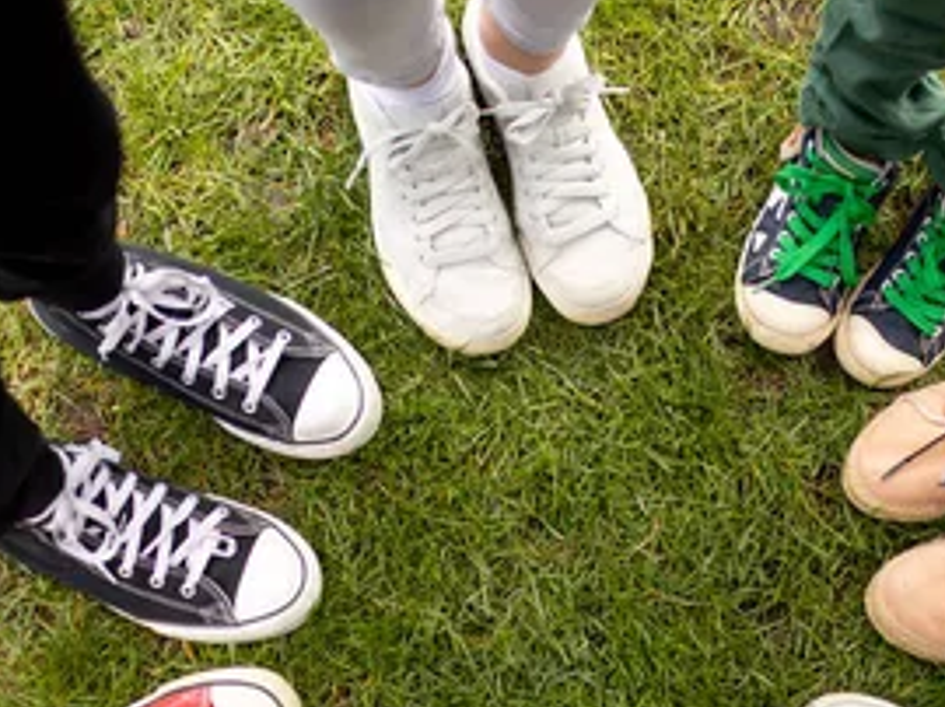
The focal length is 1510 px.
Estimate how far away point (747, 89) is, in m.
1.193
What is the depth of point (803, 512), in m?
1.137
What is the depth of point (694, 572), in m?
1.122
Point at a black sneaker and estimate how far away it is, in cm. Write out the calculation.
Position in the image: (229, 355)
Edges: (33, 302), (379, 418)
Span in pixels = √((379 − 33)² + (418 − 302)²) = 365 px
Physical span ≈ 26.3 cm
Depth = focal length × physical span ÷ span in pixels = 1510 × 26.3 ÷ 365 = 108.8 cm
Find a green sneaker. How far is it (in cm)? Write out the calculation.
Position in the image: (806, 243)
Edges: (771, 348), (838, 145)
Span in pixels = √((838 − 771)² + (348 − 145)²) = 214 px
Physical span ≈ 15.9 cm
Depth = focal length × physical span ÷ span in pixels = 1510 × 15.9 ÷ 214 = 112.2 cm
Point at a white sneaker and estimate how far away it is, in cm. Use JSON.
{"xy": [572, 187], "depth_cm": 111.1}
